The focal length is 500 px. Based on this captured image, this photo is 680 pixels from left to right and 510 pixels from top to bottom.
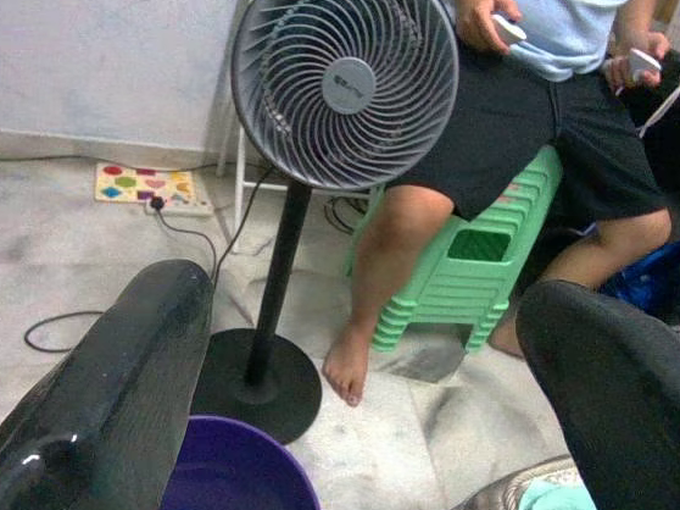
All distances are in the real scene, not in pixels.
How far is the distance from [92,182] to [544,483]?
4.307 feet

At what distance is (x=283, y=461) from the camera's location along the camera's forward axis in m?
0.615

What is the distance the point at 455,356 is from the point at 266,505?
0.726 m

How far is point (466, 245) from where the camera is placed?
1131 millimetres

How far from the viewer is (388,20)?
1.764ft

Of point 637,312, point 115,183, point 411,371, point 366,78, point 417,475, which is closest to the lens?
point 637,312

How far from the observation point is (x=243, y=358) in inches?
41.01

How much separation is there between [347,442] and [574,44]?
2.856 ft

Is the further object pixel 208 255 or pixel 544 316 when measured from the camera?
pixel 208 255

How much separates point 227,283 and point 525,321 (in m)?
1.169

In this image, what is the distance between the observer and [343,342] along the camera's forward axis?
1110 mm

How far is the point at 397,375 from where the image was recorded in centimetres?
115.9

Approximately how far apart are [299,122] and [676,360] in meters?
0.544

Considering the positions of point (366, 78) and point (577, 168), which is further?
point (577, 168)

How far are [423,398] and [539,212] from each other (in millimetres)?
485

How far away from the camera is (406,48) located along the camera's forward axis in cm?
55.1

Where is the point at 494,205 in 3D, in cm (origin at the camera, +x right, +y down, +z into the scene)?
(32.4, -10.3, 104.7)

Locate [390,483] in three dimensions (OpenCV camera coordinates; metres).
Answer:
(0.097, 0.436, 0.940)

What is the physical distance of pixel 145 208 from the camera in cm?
135.1

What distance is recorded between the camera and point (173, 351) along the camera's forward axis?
0.255ft

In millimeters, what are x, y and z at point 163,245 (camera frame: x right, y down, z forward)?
(-445, -22, 1263)

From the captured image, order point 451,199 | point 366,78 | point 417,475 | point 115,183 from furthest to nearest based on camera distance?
point 115,183, point 417,475, point 451,199, point 366,78

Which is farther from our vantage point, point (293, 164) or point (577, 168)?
point (577, 168)
